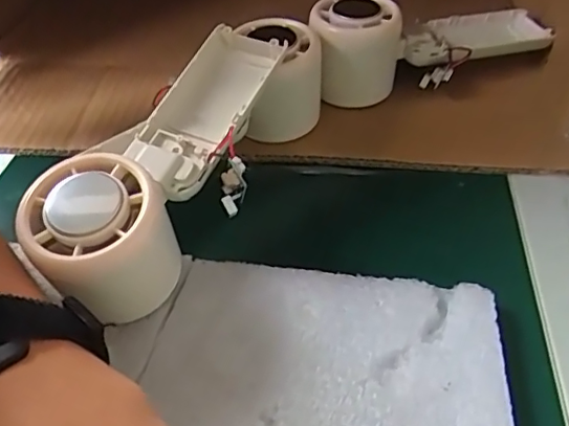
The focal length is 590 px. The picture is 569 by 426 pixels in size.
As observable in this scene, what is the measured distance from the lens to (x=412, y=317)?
0.26 metres

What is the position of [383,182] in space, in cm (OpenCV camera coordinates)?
(5.8, -1.8, 34.8)

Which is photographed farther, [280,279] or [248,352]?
[280,279]

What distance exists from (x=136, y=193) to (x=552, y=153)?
23.4 centimetres

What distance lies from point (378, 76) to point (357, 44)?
31mm

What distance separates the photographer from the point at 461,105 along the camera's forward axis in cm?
39.3

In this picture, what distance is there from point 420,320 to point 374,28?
0.18 metres

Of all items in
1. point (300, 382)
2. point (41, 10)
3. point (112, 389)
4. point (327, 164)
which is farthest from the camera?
point (41, 10)

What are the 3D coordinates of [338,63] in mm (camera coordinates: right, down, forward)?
(33, -91, 358)

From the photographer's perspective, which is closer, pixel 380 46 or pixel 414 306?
pixel 414 306

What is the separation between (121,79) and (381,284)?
0.832 ft

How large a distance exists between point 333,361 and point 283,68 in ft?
0.53

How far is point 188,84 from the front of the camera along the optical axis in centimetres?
31.2

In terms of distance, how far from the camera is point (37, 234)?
0.742 feet

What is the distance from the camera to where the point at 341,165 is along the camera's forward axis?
350 mm

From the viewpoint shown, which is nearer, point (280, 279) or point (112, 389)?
point (112, 389)

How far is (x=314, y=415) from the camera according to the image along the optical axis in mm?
226

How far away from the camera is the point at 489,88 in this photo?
403 millimetres

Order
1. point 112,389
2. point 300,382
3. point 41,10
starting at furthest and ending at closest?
point 41,10 → point 300,382 → point 112,389

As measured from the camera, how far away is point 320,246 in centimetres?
34.5

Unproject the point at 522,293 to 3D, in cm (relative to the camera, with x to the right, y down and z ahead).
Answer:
(11.4, 3.9, 28.6)

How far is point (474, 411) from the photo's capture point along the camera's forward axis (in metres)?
0.23

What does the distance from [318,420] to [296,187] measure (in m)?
0.16
